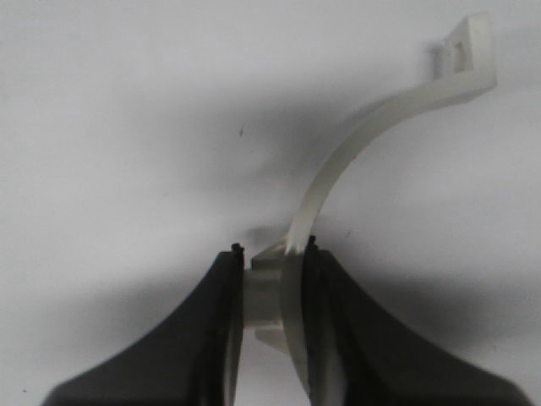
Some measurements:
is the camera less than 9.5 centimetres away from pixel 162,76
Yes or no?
no
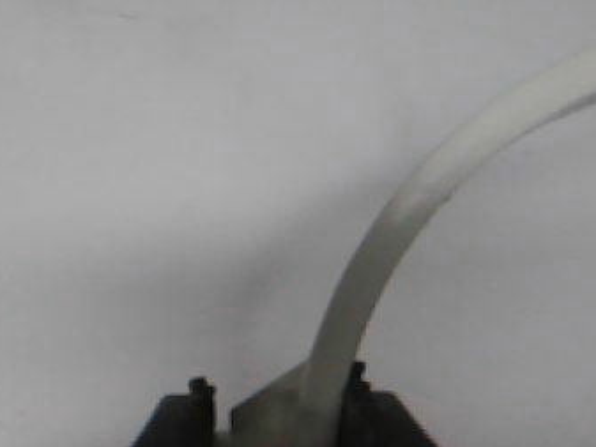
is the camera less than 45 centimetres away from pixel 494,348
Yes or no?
yes
